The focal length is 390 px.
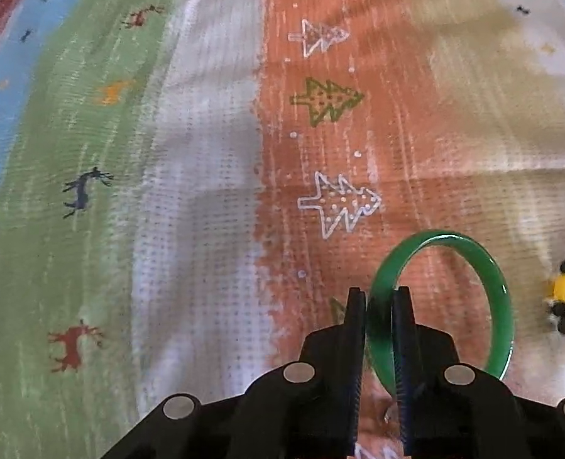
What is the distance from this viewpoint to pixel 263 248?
0.604ft

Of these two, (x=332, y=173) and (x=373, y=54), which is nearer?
(x=332, y=173)

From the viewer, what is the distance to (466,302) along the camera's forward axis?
0.552ft

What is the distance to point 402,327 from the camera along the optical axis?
0.306ft

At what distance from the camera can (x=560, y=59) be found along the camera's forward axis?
0.750 feet

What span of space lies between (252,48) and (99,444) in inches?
9.73

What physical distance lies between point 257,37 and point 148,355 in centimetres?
20.8

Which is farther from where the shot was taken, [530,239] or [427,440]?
[530,239]

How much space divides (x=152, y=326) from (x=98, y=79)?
0.173 metres

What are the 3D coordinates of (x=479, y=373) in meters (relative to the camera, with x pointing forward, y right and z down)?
(0.070, 0.040, 0.032)

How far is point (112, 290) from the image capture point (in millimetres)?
176

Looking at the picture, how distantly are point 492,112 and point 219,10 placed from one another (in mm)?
212

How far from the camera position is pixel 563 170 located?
0.618 ft

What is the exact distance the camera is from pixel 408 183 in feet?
0.639

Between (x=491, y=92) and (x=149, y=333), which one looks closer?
(x=149, y=333)

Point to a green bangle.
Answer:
[499,307]

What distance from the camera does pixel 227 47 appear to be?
0.241 metres

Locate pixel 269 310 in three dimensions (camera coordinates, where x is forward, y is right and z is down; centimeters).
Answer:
(17.1, -0.7, 3.6)
